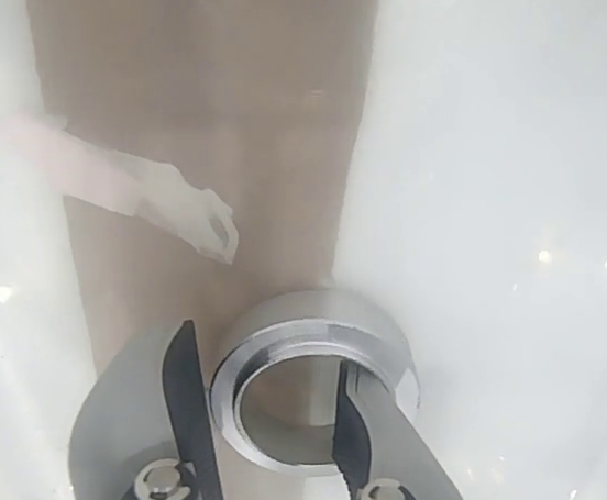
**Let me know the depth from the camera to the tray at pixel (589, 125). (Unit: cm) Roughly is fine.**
It's about 11 cm away.

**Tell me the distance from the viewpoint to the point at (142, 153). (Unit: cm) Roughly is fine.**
Estimated at 12 cm.

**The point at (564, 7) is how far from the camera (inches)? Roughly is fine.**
It's roughly 4 in from the lens.

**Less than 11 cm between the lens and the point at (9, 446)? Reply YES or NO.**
NO

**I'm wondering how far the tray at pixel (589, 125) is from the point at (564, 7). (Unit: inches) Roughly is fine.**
I get 1 in.

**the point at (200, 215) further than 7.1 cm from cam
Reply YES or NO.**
YES

